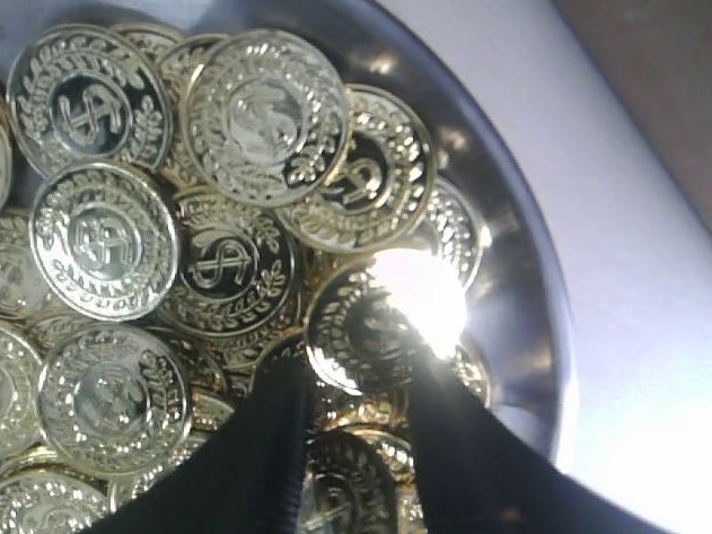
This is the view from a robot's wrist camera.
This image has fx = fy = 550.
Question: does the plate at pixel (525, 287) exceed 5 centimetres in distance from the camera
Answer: yep

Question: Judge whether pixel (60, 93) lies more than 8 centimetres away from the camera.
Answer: yep

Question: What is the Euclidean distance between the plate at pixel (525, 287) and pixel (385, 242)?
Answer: 3.0 centimetres

